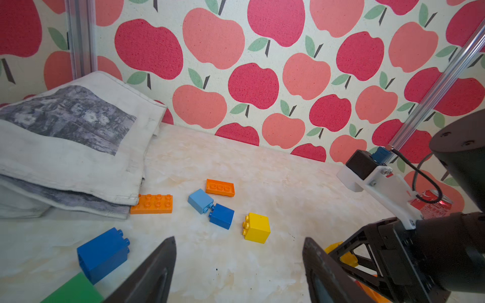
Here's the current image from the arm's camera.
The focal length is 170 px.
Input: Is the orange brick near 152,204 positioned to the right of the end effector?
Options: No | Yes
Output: No
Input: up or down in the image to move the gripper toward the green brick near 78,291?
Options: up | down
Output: down
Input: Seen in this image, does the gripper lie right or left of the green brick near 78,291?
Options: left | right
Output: right
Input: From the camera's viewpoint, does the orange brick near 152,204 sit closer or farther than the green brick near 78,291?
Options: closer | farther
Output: farther
